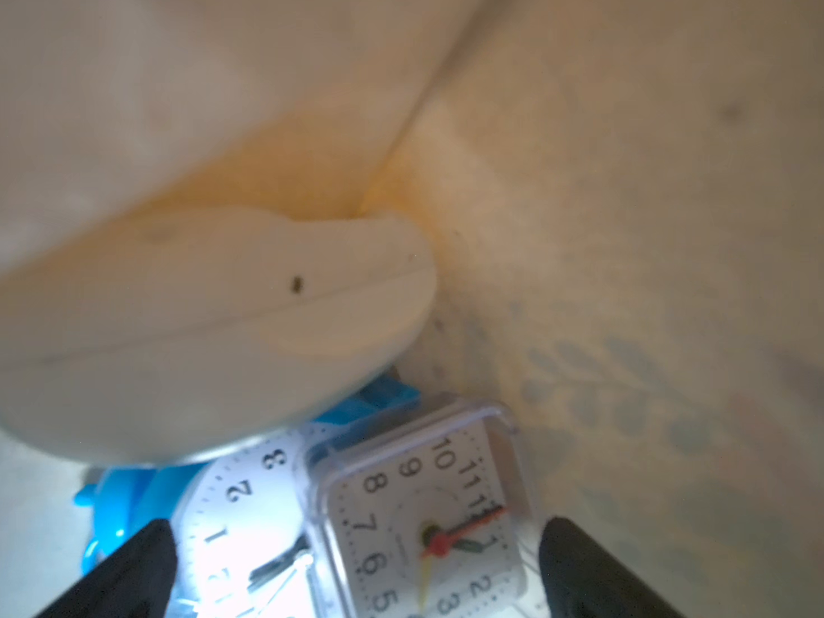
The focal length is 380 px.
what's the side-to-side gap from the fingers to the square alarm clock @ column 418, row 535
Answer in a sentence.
Seen from the wrist camera, the square alarm clock @ column 418, row 535 is offset from the fingertips by 0.018 m to the right.
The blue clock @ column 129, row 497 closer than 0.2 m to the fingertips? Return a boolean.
true
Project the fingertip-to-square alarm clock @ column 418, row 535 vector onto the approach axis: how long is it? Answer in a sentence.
Measured along the approach axis, the fingertips are short of the square alarm clock @ column 418, row 535 by 0.010 m.
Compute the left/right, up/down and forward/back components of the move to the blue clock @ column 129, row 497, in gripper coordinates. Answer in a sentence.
The TCP reaches the blue clock @ column 129, row 497 after a tool-frame translation of 0.078 m to the left, 0.021 m down and 0.029 m forward.
